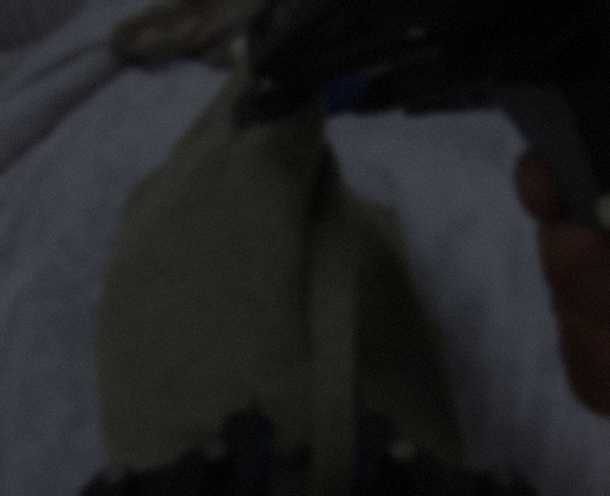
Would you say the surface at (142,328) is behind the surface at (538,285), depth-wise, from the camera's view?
No.

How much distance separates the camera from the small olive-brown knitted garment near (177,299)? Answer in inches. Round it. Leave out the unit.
6

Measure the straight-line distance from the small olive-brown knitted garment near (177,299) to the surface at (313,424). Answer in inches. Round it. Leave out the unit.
4

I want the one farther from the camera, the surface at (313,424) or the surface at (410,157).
surface at (410,157)

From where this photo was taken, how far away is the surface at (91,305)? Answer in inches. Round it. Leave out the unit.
9

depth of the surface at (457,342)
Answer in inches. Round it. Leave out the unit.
9

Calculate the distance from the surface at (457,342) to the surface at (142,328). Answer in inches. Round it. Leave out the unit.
9

